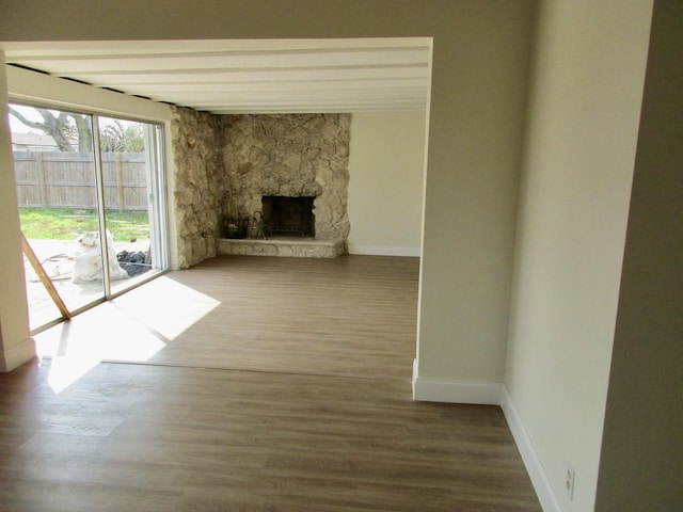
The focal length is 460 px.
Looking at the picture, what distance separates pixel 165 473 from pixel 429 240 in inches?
72.7

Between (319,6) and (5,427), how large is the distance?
2919 millimetres

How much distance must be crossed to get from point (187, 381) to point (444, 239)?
1975mm

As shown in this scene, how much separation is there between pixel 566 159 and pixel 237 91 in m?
3.91

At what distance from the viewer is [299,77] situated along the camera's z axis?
412 cm

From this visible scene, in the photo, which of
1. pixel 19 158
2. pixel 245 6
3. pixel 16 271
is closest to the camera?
pixel 245 6

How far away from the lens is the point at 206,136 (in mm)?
7367

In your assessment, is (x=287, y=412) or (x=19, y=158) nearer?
(x=287, y=412)

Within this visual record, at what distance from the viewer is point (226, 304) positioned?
499 centimetres

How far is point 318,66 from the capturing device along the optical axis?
368 centimetres

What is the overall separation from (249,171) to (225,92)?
3.04 meters

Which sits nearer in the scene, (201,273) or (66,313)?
(66,313)

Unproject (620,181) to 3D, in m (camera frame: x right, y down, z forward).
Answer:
(0.86, -0.23, 1.41)

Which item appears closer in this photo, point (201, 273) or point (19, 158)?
point (19, 158)

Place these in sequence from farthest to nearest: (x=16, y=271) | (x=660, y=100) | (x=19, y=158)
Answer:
(x=19, y=158), (x=16, y=271), (x=660, y=100)

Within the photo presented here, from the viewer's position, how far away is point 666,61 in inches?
50.9

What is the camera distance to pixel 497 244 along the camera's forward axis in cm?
269

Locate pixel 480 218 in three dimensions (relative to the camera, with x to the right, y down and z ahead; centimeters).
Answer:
(81, -22, 268)

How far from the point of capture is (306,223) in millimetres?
8406

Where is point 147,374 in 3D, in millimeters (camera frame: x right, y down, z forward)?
(-1371, 842, 3250)

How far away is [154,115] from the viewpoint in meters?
5.75

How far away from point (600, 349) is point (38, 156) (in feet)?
15.1

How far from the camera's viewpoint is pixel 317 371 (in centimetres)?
333
